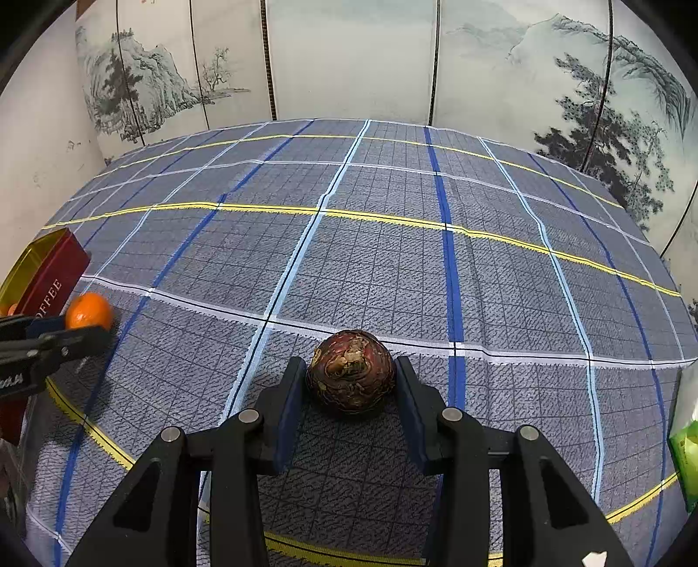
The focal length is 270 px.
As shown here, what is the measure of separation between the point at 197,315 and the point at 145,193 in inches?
10.99

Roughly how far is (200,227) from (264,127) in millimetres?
336

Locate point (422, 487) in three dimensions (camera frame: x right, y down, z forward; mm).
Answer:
(33, 82, 89)

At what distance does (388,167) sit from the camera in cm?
27.1

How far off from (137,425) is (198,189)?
0.26 meters

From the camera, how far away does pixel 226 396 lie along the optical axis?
11.8 centimetres

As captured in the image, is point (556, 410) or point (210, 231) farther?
point (210, 231)

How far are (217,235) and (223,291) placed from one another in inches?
2.60

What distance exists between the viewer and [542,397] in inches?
4.21

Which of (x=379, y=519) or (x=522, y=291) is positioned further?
(x=522, y=291)

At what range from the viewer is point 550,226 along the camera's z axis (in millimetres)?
208

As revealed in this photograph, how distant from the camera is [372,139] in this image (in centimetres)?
33.9

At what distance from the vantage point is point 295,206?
221 millimetres

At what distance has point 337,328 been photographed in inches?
5.60

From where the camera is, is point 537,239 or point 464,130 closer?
point 537,239

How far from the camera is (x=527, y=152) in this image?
1.208 feet

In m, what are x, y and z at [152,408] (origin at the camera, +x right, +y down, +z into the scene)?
(-0.105, 0.062, 0.109)

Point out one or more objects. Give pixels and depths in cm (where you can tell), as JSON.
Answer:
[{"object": "mandarin", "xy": [89, 311]}, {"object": "dark brown mottled round fruit", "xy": [350, 371], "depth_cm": 10.0}]
